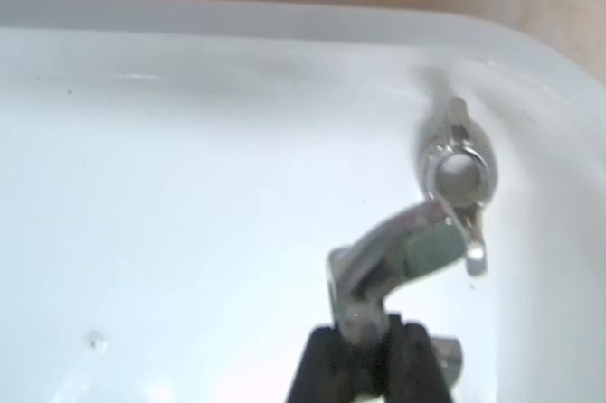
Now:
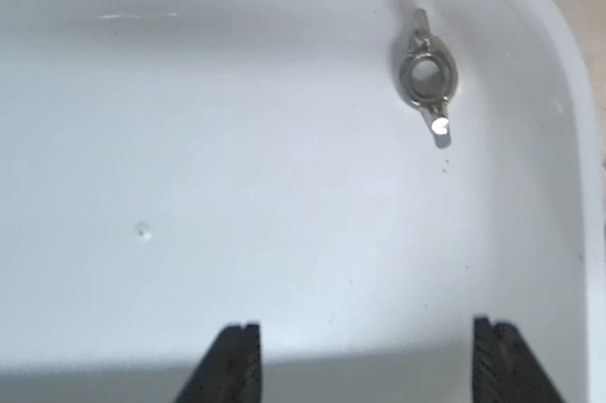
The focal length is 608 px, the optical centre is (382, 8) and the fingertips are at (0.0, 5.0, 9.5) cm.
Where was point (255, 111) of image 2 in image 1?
[242, 203]
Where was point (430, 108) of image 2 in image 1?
[461, 217]
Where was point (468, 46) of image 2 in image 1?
[517, 147]
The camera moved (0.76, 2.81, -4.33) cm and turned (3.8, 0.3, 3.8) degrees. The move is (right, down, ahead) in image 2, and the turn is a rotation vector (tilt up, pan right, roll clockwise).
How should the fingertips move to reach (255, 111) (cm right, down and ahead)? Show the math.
In image 1: (242, 203)
Lens distortion: small
Corrected for the turn = (242, 203) rotated by (-3.8, -0.3, -3.8) degrees = (250, 258)
Shift in y = 258 − 111 = 147 px
Pixels from centre = 258 − 8 = 250 px
Depth = (focal length × move down − pixels from centre × move ahead) / shift = (608 × 2.81 − 250 × (-4.33)) / 147 = (1708.48 − (-1082.5)) / 147 = 2790.98 / 147 = 19.0 cm
Right of the camera ≈ -4.0 cm
Down from the camera ≈ 3.0 cm
Offset = (right, down, depth) − fingertips = (-4.0, 3.0, 19.0) − (0.0, 5.0, 9.5) = (-4.0, -2.0, 9.5) cm
If I closed now, would that point be between the fingertips? no
